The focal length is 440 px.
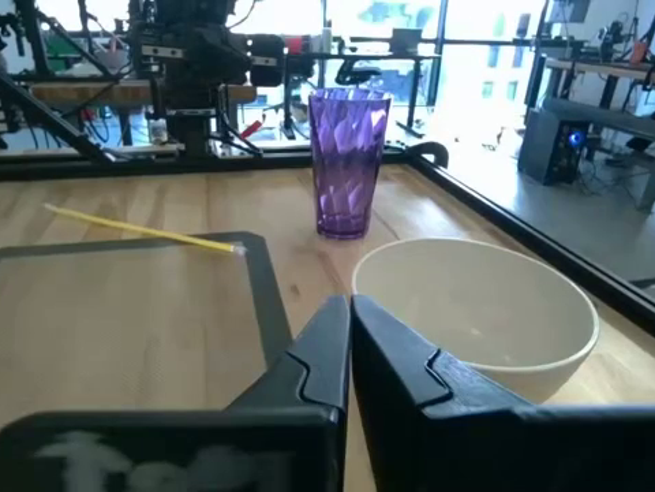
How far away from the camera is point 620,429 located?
0.035 metres

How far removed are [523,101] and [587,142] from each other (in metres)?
1.700

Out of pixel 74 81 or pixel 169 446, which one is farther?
pixel 74 81

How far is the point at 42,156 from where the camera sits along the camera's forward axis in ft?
2.271

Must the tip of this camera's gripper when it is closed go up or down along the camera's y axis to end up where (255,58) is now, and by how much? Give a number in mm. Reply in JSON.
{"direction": "up", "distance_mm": 272}

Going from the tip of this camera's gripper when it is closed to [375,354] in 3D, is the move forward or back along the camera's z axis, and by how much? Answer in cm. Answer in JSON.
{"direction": "back", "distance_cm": 2.9}

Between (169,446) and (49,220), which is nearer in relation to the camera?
(169,446)

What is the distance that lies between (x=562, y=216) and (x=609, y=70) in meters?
1.111

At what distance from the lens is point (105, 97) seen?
5.101 feet

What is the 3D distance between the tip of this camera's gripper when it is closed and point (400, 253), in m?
0.239

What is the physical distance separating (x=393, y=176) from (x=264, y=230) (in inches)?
11.16

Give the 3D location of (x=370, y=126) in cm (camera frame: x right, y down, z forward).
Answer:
(4.4, -12.2, 45.6)

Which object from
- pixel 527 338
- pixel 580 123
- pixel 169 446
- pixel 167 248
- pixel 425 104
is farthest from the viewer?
pixel 425 104

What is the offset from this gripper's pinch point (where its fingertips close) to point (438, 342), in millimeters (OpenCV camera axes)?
(79, 57, 242)

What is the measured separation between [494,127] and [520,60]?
2.845 feet

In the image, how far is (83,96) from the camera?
1553 millimetres

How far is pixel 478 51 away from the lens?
15.109ft

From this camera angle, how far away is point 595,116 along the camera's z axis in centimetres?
311.6

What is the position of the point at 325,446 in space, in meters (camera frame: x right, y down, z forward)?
(0.000, 0.015, 0.034)

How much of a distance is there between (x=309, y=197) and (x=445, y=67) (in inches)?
182.26

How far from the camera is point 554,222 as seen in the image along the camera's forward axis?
270.4 cm

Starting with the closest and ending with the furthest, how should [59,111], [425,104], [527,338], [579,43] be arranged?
[527,338]
[59,111]
[579,43]
[425,104]

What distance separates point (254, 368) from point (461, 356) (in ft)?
0.515

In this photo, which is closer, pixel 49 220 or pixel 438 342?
pixel 438 342

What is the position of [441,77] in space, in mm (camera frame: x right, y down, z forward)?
(1207, -1791, 4737)

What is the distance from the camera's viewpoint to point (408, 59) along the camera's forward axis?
4.461 meters

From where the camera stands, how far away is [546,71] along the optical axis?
405.4cm
